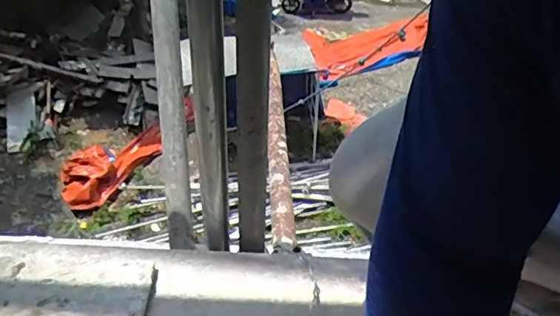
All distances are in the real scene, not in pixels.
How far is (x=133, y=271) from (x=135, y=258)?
31 millimetres

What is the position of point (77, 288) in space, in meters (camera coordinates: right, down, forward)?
(-0.320, 0.205, 0.813)

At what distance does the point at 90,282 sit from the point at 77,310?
0.05 metres

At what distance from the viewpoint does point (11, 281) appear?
0.82 m

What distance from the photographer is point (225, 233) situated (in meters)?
0.92

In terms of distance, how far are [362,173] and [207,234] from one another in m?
0.42

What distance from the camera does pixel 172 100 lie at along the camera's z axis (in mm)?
940

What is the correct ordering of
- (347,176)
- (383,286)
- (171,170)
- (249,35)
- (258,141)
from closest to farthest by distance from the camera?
(383,286) < (347,176) < (249,35) < (258,141) < (171,170)

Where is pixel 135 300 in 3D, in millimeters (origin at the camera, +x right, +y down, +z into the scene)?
(-221, 219, 791)

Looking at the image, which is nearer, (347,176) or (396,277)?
(396,277)

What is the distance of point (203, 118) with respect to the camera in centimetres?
75.0

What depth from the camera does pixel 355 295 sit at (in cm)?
82.8

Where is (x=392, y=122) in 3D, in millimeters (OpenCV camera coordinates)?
(122, -38, 558)

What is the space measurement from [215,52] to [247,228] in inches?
11.75

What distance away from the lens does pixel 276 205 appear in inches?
42.68

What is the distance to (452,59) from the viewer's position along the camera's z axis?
0.965ft

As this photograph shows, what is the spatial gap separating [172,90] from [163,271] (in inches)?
12.80

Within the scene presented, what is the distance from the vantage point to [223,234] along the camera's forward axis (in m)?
0.92

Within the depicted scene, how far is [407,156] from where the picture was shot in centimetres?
36.3

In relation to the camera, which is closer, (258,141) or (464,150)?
(464,150)

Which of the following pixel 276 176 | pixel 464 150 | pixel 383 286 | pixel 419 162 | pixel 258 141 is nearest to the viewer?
pixel 464 150

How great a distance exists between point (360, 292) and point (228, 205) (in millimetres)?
266
